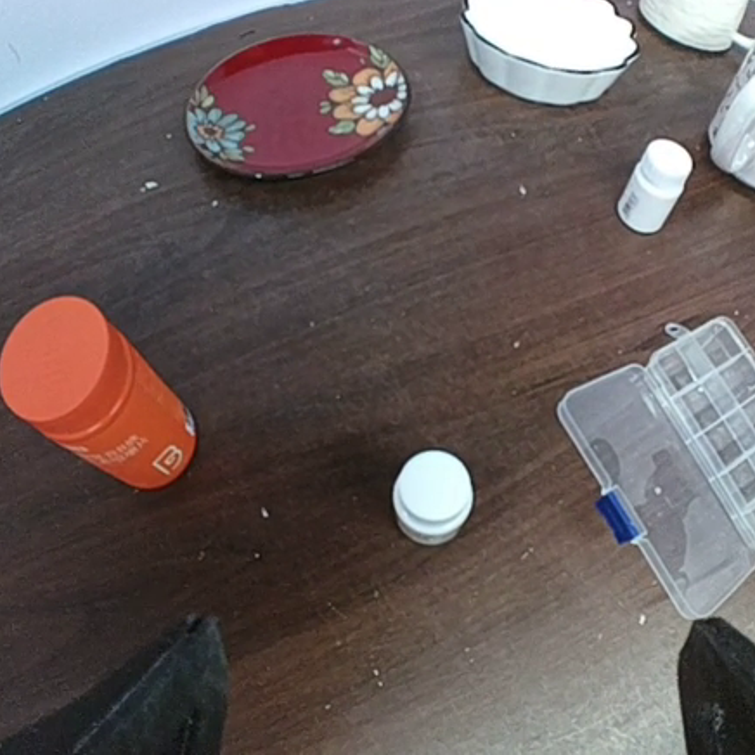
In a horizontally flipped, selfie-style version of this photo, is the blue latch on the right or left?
left

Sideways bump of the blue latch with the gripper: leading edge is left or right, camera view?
right

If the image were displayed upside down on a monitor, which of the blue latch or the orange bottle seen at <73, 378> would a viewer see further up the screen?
the blue latch

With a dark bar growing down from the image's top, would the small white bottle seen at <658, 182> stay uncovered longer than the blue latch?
no

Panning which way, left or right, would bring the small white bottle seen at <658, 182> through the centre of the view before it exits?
right

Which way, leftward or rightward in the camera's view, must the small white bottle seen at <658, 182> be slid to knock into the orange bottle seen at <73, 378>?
leftward

